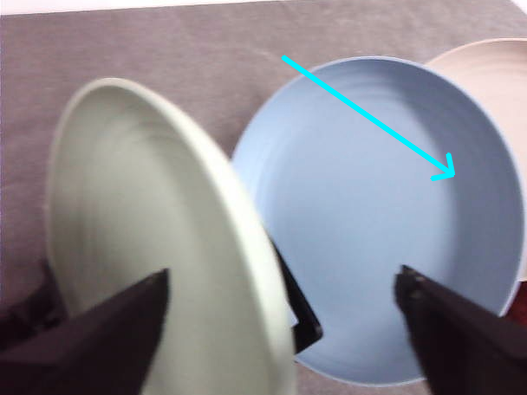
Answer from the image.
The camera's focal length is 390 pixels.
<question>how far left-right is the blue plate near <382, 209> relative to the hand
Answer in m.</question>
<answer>Best guess: 0.060 m right.</answer>
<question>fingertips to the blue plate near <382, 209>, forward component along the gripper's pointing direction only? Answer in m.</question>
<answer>0.110 m ahead.</answer>
